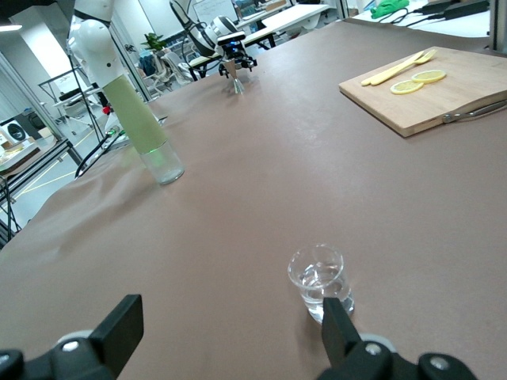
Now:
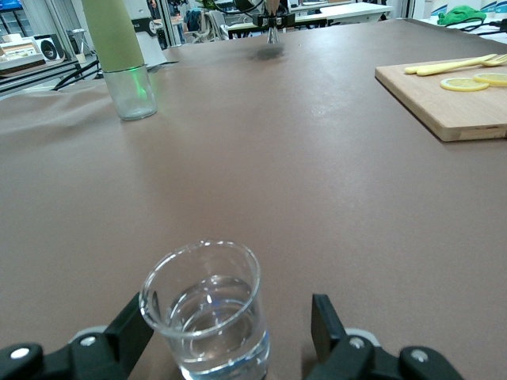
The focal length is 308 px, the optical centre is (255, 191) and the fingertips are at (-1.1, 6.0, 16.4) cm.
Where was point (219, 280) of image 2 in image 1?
[320, 264]
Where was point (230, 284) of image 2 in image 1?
[326, 265]
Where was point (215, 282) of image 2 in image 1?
[319, 265]
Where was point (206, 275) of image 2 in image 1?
[314, 262]
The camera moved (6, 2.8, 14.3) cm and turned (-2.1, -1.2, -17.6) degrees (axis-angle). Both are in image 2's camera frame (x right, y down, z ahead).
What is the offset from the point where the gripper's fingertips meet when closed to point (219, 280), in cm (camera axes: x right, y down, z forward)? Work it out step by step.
In image 1: (320, 264)
Lens distortion: small
With the camera's turn undone = (320, 264) rotated by (2.1, 1.2, 17.6) degrees = (303, 270)
Disparity in x = 303 - 219 = 84 px
Pixels from centre = 303 - 255 = 48 px
Depth = (focal length · move right - pixels from centre · move ahead) / disparity = (308 · 6 - 48 · 14.3) / 84 = (1848 - 686.4) / 84 = 1161.6 / 84 = 13.8 cm
Right of the camera = (x - centre x) · depth / focal length = (219 - 255) · 13.8 / 308 = -1.6 cm
Down from the camera = (y - centre y) · depth / focal length = (280 - 191) · 13.8 / 308 = 4.0 cm
From the fingertips = (right, down, depth) - fingertips = (-1.6, 4.0, 13.8) - (-1.1, 6.0, 16.4) = (-0.5, -2.0, -2.6) cm
Between the fingers? no
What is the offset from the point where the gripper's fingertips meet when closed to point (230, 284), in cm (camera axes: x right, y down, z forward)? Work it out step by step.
In image 1: (326, 265)
Lens distortion: small
With the camera's turn undone = (326, 265) rotated by (2.1, 1.2, 17.6) degrees = (308, 272)
Disparity in x = 308 - 230 = 78 px
Pixels from centre = 308 - 255 = 53 px
Depth = (focal length · move right - pixels from centre · move ahead) / disparity = (308 · 6 - 53 · 14.3) / 78 = (1848 - 757.9) / 78 = 1090.1 / 78 = 14.0 cm
Right of the camera = (x - centre x) · depth / focal length = (230 - 255) · 14.0 / 308 = -1.1 cm
Down from the camera = (y - centre y) · depth / focal length = (284 - 191) · 14.0 / 308 = 4.2 cm
From the fingertips = (right, down, depth) - fingertips = (-1.1, 4.2, 14.0) - (-1.1, 6.0, 16.4) = (0.0, -1.8, -2.4) cm
Between the fingers? no
